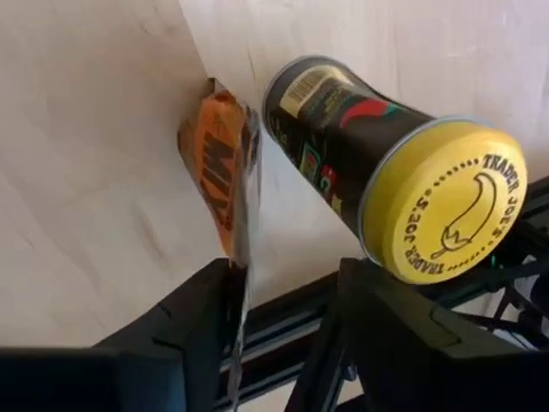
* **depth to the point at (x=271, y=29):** 16.5 centimeters
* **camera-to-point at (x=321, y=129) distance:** 13.2 centimeters
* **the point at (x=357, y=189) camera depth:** 10.8 centimeters
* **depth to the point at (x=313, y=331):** 25.9 centimeters
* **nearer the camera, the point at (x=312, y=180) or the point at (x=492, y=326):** the point at (x=312, y=180)
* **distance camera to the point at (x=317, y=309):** 25.1 centimeters
